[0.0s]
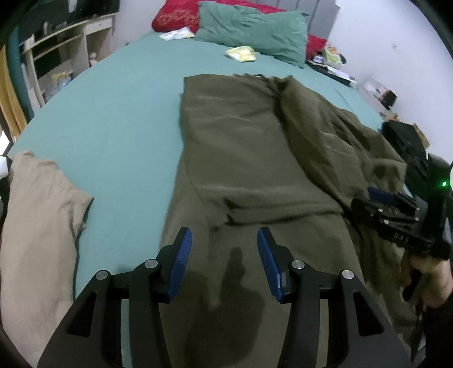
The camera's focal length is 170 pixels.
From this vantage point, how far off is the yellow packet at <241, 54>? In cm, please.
54.1 cm

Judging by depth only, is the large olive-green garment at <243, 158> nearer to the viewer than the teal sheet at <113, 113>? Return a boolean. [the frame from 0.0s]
True

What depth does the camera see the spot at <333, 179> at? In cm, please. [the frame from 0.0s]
19.2 cm

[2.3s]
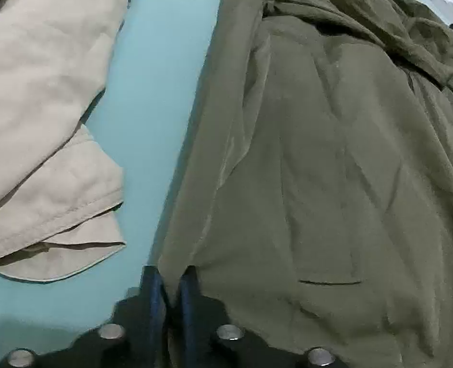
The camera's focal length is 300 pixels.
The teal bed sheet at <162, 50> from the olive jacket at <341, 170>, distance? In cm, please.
17.5 cm

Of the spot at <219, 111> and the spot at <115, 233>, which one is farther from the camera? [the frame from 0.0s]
The spot at <219, 111>

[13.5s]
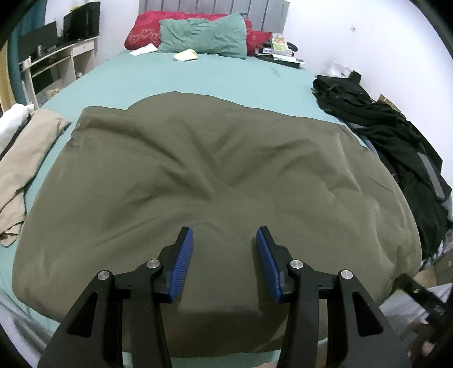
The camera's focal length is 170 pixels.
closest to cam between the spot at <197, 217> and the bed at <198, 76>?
The spot at <197, 217>

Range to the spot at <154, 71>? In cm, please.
55.9 cm

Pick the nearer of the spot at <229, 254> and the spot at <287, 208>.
The spot at <229, 254>

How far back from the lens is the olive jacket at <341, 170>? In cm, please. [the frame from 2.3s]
20.1 cm

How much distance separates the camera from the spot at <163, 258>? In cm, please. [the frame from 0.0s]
7.8 cm

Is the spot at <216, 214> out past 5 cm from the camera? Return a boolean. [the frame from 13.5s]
True

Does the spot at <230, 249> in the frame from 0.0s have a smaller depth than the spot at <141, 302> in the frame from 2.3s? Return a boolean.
False

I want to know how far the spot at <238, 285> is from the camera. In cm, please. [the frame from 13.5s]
9.6 cm

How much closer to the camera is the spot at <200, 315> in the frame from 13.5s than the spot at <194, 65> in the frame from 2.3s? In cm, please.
15.4 cm

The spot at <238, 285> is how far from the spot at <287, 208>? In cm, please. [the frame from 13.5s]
7.3 cm

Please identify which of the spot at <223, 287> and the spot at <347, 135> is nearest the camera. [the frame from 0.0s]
The spot at <223, 287>

